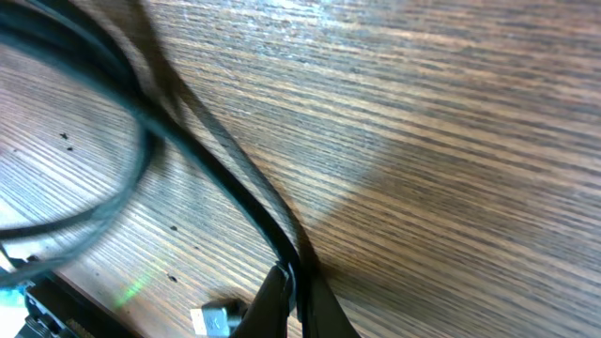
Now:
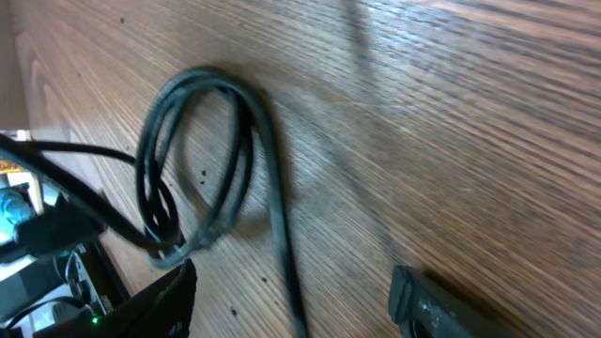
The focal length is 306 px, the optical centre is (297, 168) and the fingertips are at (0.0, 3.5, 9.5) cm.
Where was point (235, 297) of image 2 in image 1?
[164, 261]
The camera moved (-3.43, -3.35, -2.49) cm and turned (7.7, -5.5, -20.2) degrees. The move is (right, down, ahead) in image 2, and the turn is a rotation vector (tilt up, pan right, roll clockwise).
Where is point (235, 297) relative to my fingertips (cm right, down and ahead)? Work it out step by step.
In image 1: (164, 261)
Lens distortion: small
Without the rotation = (164, 261) rotated by (-7.7, 5.5, 20.2) degrees = (162, 255)
Parallax in x = 162 − 235 = -73 px
Pixels from centre = 162 − 297 = -135 px
Depth = (focal length × move right − pixels from centre × move ahead) ÷ parallax = (306 × (-3.43) − (-135) × (-2.49)) ÷ (-73) = (-1049.58 − 336.15) ÷ (-73) = -1385.73 ÷ (-73) = 19.0 cm
Right of the camera = (x − centre x) × depth ÷ focal length = (235 − 297) × 19.0 ÷ 306 = -3.8 cm
Down from the camera = (y − centre y) × depth ÷ focal length = (297 − 168) × 19.0 ÷ 306 = 8.0 cm
From the fingertips = (right, down, depth) − fingertips = (-3.8, 8.0, 19.0) − (0.0, 3.5, 9.5) = (-3.8, 4.5, 9.5) cm
If I closed now, would that point be between the fingertips? no
